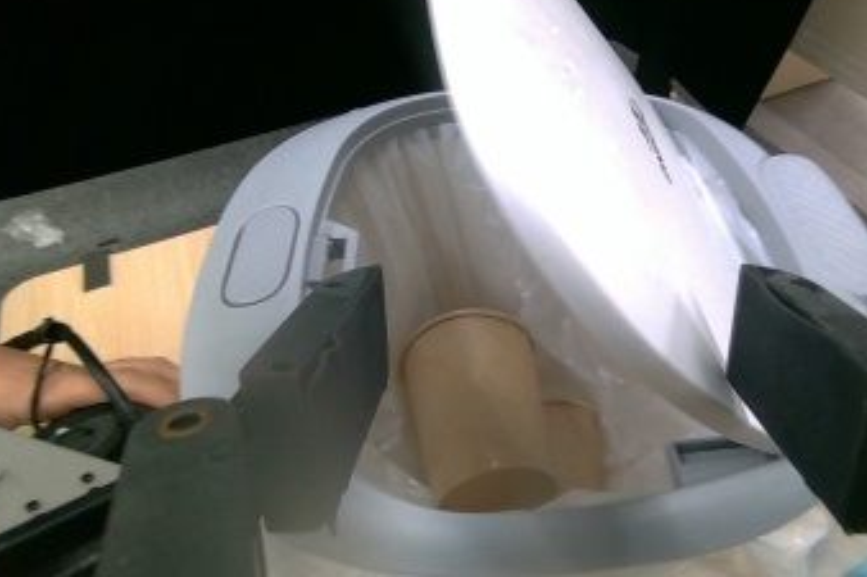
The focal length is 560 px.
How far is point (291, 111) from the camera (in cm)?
140.8
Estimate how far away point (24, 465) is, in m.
0.240
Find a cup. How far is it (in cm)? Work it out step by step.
Location: (470, 385)
Endpoints: (417, 423), (540, 400)
Span in pixels = sqrt((540 - 417)^2 + (423 - 400)^2) = 125 px
True span: about 5.6 cm
Distance = focal length * true span / span in pixels = 560 * 5.6 / 125 = 25.1 cm
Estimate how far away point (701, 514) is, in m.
0.131
